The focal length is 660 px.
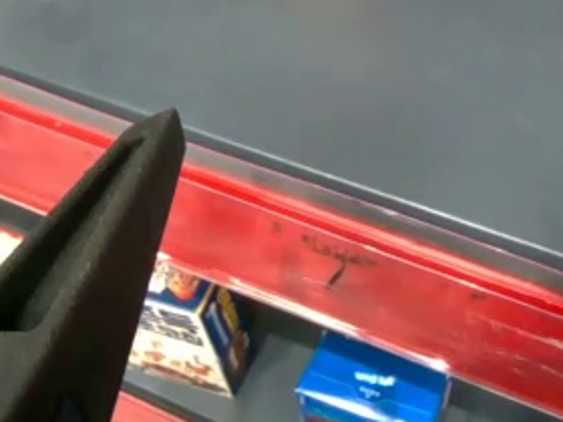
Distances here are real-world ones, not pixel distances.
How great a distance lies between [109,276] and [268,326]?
1.593 ft

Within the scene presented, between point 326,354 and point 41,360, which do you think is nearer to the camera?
point 41,360

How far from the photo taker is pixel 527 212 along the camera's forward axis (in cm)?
17.6

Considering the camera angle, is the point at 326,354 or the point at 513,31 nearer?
the point at 513,31

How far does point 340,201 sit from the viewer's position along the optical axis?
7.27 inches

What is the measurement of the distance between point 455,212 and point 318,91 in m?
0.060

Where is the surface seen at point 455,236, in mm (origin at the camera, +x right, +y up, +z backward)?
(47, -7, -175)

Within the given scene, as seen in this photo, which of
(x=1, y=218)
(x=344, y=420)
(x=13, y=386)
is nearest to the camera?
(x=13, y=386)

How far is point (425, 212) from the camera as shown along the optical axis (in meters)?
0.180

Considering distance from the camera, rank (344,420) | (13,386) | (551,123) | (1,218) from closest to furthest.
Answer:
(13,386)
(551,123)
(344,420)
(1,218)

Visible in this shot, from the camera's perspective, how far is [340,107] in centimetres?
20.4

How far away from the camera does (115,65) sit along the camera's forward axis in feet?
0.725

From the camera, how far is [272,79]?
0.213m

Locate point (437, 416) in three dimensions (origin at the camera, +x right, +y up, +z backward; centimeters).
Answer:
(9.8, -12.9, -41.7)

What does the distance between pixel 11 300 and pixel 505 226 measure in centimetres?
12.8

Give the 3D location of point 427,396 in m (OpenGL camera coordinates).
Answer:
(0.091, -0.116, -0.416)

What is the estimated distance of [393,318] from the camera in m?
0.192

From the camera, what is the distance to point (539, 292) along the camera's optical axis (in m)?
0.165

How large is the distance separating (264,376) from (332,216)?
390mm

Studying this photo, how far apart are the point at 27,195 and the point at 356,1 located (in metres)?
0.132

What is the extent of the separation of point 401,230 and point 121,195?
9.7 cm

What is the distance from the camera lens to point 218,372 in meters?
0.511
